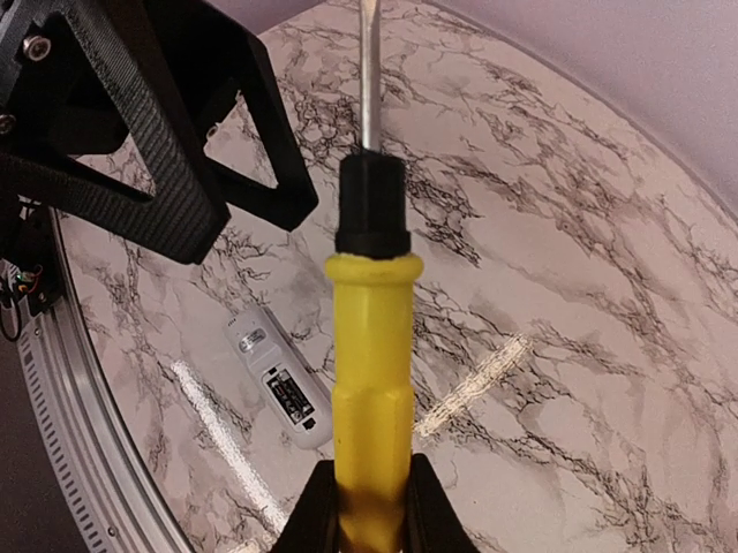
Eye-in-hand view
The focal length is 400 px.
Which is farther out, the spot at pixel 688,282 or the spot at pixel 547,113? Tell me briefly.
The spot at pixel 547,113.
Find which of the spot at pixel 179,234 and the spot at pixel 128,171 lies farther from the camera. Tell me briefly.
Looks like the spot at pixel 128,171.
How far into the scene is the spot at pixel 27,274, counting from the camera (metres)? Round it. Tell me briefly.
Roughly 0.40 m.
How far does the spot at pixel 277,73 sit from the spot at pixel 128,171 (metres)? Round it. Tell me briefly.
roughly 0.26 m
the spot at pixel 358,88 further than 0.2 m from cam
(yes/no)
Yes
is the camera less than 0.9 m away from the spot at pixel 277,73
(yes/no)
Yes
